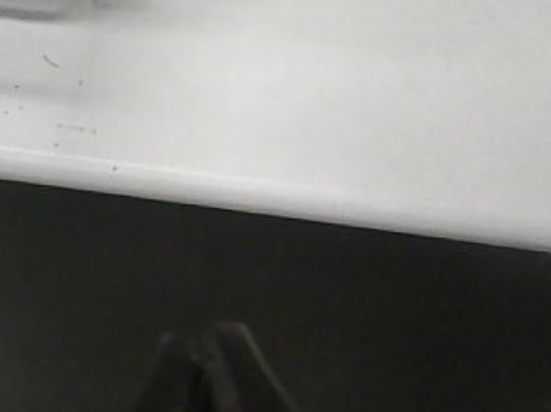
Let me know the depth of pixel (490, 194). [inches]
The z-distance from the camera to pixel (490, 194) is 16.2 in.
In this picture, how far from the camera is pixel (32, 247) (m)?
Pixel (32, 247) is at a depth of 1.159 m.
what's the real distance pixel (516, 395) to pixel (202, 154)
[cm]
The distance from pixel (516, 395) to pixel (202, 154) is 79.3 cm.
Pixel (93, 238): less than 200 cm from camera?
yes
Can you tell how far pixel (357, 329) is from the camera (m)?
Along the camera's viewing axis, pixel (357, 329) is 1.116 m out.
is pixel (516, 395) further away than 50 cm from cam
yes
